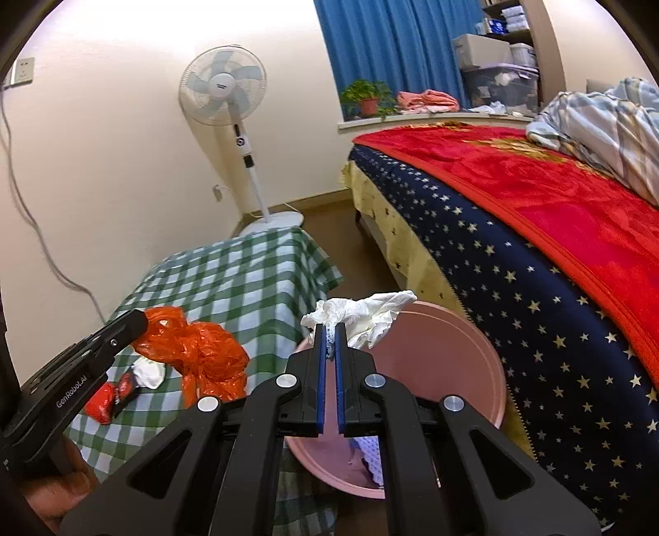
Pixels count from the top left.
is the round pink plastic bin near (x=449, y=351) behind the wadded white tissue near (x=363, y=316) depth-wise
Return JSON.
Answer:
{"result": true}
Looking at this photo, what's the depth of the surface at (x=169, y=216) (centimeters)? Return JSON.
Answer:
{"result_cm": 78.7}
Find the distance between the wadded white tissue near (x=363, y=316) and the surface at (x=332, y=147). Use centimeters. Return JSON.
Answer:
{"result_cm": 149.4}
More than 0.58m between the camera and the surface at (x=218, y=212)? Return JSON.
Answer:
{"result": true}
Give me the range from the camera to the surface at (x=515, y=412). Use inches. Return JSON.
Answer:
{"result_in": 6.9}
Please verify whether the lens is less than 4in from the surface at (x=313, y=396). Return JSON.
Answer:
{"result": true}
